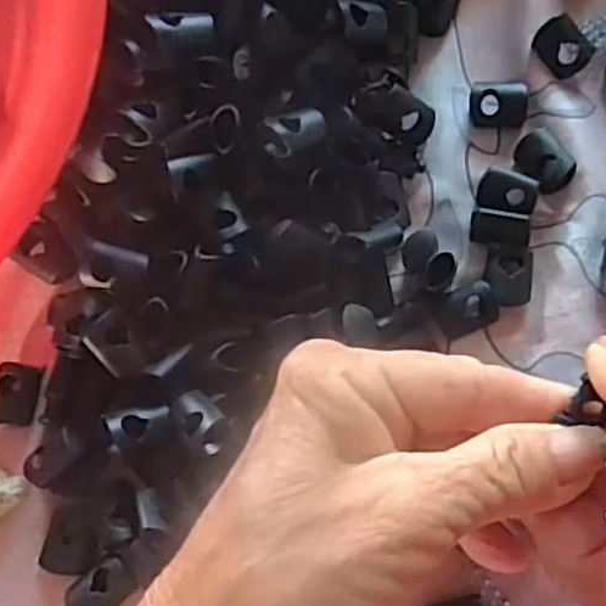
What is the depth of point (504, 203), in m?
0.249
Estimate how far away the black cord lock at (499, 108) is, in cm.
26.1
